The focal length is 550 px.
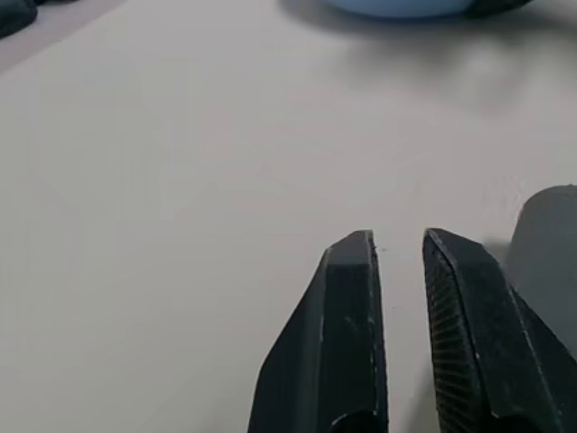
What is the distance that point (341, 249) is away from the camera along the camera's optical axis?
8.7 cm

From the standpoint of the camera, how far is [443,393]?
0.248 feet

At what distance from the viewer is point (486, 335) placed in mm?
66

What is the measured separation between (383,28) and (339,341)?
32.4cm

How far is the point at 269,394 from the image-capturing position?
66 millimetres

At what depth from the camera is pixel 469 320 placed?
0.068 metres

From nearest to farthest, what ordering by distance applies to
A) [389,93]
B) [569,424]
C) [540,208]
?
[569,424]
[540,208]
[389,93]

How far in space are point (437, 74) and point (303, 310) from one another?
0.259m

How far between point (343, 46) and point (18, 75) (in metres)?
0.242

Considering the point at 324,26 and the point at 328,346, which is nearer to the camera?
the point at 328,346

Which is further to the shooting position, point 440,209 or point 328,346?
point 440,209

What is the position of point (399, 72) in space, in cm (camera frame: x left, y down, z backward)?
(-6.5, -8.4, -31.1)

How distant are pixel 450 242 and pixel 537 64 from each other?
0.247m

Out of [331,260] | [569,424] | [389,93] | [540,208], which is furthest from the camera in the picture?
[389,93]

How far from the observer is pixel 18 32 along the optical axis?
0.486 metres

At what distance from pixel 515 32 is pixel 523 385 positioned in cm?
30.9

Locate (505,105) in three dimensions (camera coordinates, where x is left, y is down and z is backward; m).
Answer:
(-0.110, -0.057, -0.266)

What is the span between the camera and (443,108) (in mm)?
276

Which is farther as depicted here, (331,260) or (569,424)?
(331,260)

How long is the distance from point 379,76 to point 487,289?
0.257 metres

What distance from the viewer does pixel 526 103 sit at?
0.868 feet

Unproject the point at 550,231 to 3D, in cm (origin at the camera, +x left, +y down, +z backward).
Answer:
(-8.2, 0.5, -16.5)

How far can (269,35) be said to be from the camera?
1.250 ft
